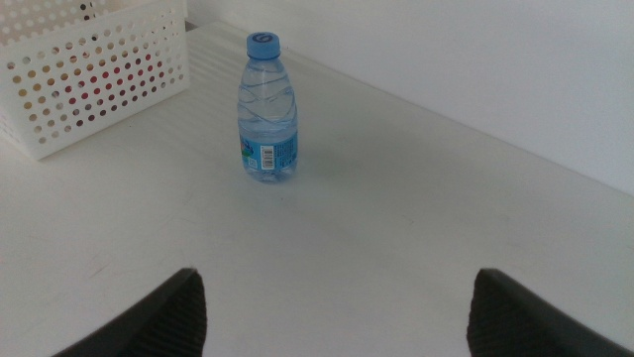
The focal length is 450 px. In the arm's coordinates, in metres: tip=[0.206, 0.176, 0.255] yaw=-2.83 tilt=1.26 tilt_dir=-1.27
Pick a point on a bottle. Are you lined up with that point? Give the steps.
Bottle: pixel (266, 109)
Going straight down, the gripper lands: below the picture
Gap right in the picture ≈ -0.054 m
Gap up in the picture ≈ 0.328 m
Picture right, in the arm's axes = (cos(yaw), sin(yaw)) = (cos(-2.83), sin(-2.83)) = (-0.952, -0.307)
Picture up, in the arm's axes = (-sin(yaw), cos(yaw)) = (0.307, -0.952)
Move = gap right * picture right + gap up * picture up = -0.054 * (-0.952, -0.307) + 0.328 * (0.307, -0.952) = (0.152, -0.296) m
New position = tip + move = (0.206, 0.176) + (0.152, -0.296) = (0.358, -0.120) m
Length of the move = sqrt(0.152^2 + (-0.296)^2) = 0.333 m
Lined up (within 0.02 m)? 0.333 >= 0.02, so no
